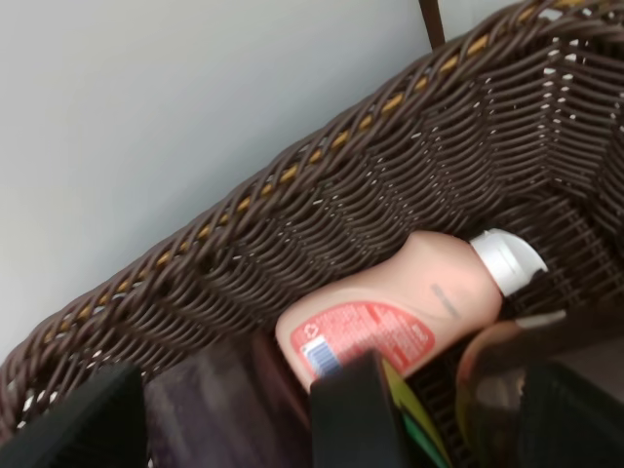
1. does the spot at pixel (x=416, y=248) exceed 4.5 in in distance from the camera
yes
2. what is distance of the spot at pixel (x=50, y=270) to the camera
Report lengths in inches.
12.6 in
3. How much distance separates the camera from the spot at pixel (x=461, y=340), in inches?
10.6 in
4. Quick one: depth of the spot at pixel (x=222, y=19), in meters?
0.273 m
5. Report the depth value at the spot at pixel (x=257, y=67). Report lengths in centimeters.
28.8 cm
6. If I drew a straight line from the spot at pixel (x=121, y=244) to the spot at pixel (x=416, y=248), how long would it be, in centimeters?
16.0 cm
